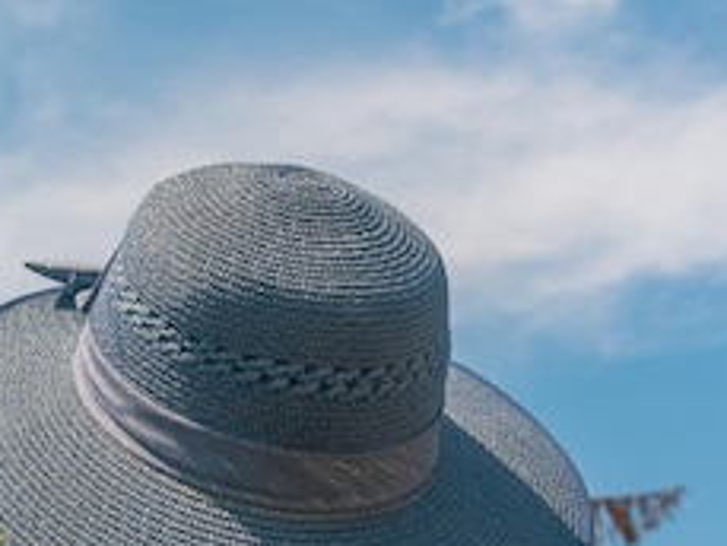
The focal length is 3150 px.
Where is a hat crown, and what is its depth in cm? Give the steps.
Position in the image: (277, 309)
Opposite edges: (109, 265), (446, 360)
Size in pixels = √((446 - 109)² + (360 - 265)²) = 350 px
Physical size ≈ 20.0 cm
Depth = focal length × physical size / size in pixels = 3150 × 20.0 / 350 = 180.0 cm
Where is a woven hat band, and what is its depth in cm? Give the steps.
Position in the image: (249, 458)
Opposite edges: (84, 404), (417, 490)
Size in pixels = √((417 - 84)² + (490 - 404)²) = 344 px
Physical size ≈ 19.8 cm
Depth = focal length × physical size / size in pixels = 3150 × 19.8 / 344 = 181.3 cm
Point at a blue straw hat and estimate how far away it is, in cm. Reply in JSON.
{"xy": [255, 452], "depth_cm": 180.0}
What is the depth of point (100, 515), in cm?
178.5
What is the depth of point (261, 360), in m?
1.78
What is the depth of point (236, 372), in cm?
178.2
